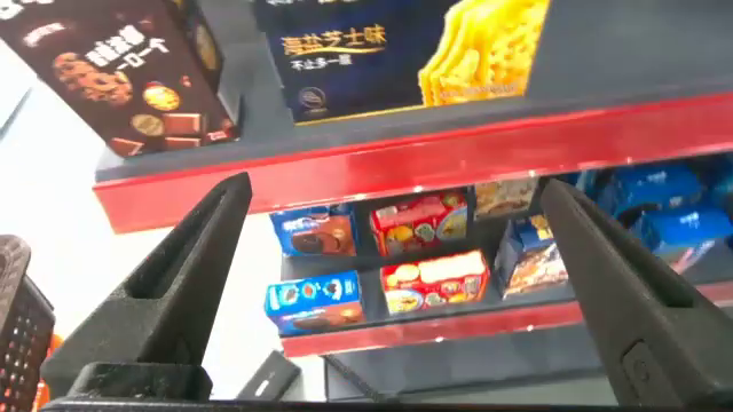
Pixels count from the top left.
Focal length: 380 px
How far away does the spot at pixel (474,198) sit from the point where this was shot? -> Approximately 59.5 centimetres
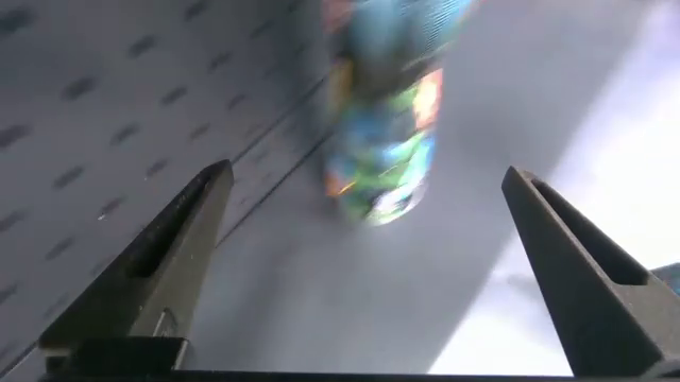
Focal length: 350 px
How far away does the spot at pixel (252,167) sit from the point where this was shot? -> Approximately 21.3 centimetres
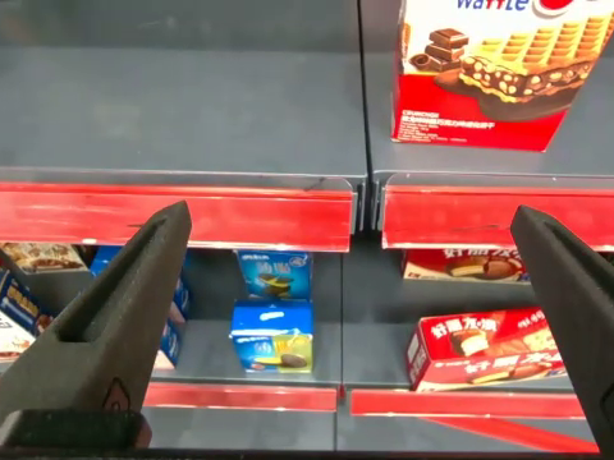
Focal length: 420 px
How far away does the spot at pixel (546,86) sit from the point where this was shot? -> Approximately 21.7 centimetres
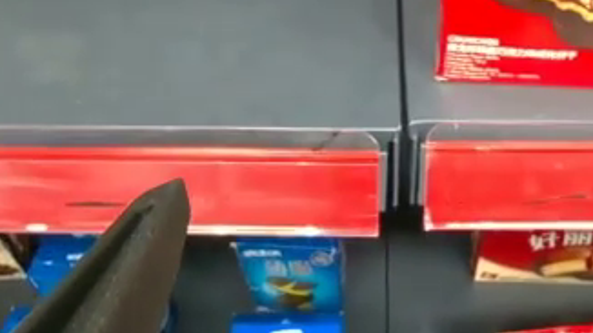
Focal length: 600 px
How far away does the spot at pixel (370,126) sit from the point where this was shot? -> Approximately 25.7 centimetres
